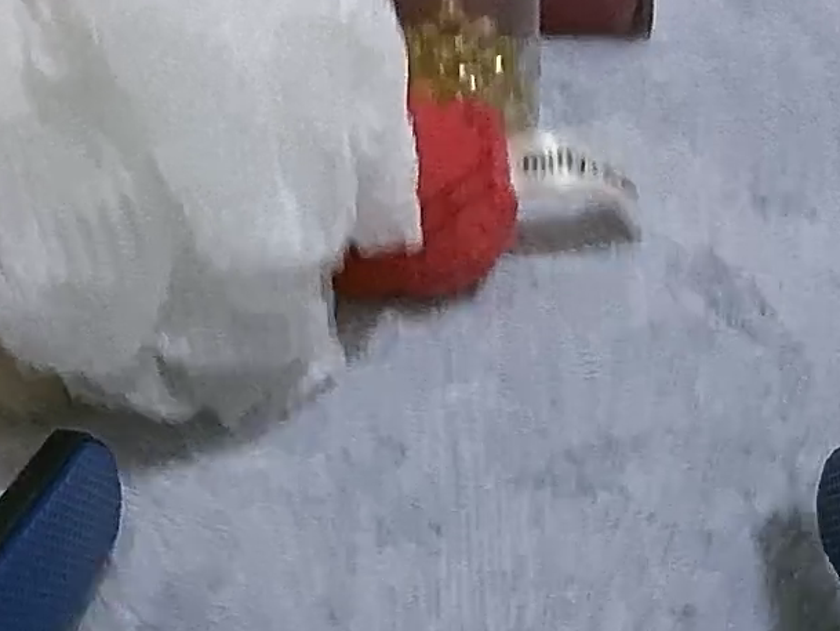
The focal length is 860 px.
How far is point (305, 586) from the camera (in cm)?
10.7
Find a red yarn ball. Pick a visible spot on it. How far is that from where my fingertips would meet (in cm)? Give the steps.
Where the fingertips would meet: at (470, 437), depth ≈ 12.9 cm
Red yarn ball: at (451, 218), depth ≈ 15.2 cm
Forward = object depth - fingertip depth = 15.2 - 12.9 = 2.3 cm
Right of the fingertips ≈ -0.3 cm
Down from the fingertips ≈ -3.3 cm
Straight-line distance = √(forward² + right² + down²) = √(2.3² + (-0.3)² + (-3.3)²) = 4.0 cm
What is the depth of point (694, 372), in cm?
14.3
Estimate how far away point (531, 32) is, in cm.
20.1
